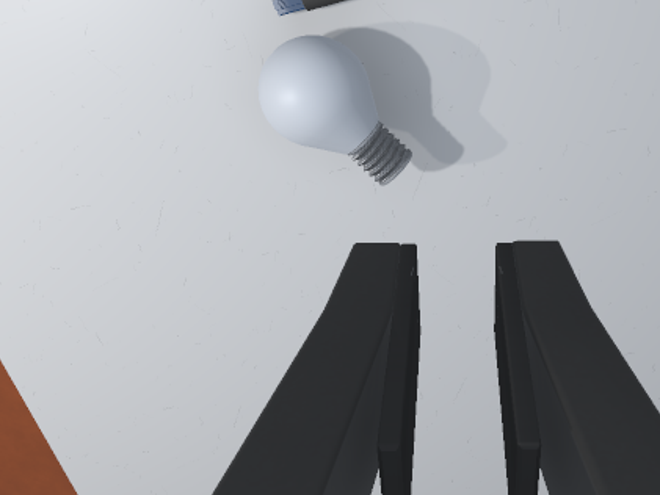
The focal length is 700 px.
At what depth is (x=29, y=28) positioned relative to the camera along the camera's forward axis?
0.404 m

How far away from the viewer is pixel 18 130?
0.435 metres

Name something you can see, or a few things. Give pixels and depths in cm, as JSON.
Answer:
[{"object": "bulb", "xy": [328, 104], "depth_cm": 33.9}]

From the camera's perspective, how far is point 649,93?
0.360m

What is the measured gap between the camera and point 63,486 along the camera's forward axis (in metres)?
2.011

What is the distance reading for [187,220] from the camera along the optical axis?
1.468 feet

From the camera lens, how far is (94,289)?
48.4 centimetres

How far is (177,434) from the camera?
54.0cm

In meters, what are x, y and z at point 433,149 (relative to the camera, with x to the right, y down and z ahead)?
(0.061, -0.057, 0.398)

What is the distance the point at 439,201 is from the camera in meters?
0.413

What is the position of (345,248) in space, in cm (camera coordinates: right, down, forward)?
(1.2, 0.0, 44.0)
